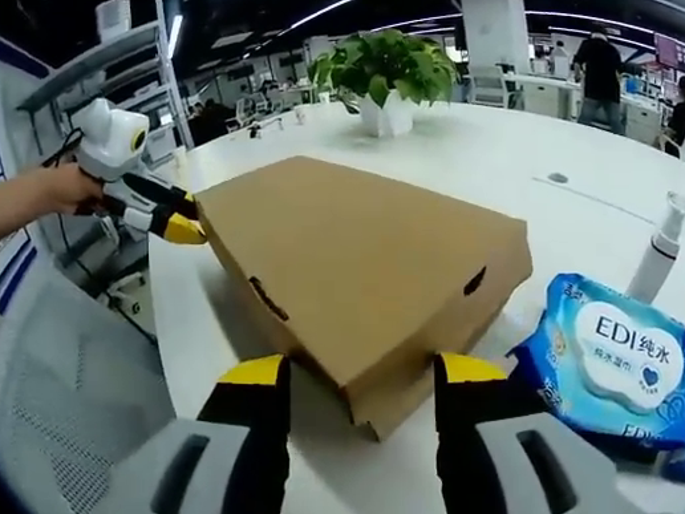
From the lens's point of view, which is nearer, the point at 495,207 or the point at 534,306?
the point at 534,306

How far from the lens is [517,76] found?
222.9cm

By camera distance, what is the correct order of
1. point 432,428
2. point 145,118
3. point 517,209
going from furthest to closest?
point 517,209 → point 145,118 → point 432,428

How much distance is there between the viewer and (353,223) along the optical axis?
166 millimetres

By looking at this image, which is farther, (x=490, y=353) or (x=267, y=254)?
(x=490, y=353)

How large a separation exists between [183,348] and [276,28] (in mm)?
6937

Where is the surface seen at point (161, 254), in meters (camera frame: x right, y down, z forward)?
(-0.320, 0.002, 0.419)

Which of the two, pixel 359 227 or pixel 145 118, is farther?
pixel 145 118

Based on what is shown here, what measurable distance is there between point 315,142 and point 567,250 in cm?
70.4

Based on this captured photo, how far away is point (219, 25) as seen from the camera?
3.65 m

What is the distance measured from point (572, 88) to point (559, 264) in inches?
123.42

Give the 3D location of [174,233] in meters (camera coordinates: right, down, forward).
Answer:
(-0.179, -0.022, 0.258)

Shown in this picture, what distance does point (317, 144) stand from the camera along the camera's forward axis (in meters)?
0.75

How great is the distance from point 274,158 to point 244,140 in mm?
528

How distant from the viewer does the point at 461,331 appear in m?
0.12

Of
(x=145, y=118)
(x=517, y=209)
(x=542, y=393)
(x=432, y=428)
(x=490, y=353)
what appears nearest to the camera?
(x=542, y=393)

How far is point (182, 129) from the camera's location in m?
1.73

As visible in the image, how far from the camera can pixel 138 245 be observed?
1992mm

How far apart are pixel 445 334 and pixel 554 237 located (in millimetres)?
254

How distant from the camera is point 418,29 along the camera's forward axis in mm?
4568

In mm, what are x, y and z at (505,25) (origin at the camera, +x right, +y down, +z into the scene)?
(2875, -4119, 3064)

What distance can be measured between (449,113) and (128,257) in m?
2.50

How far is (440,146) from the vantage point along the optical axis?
1.814 ft
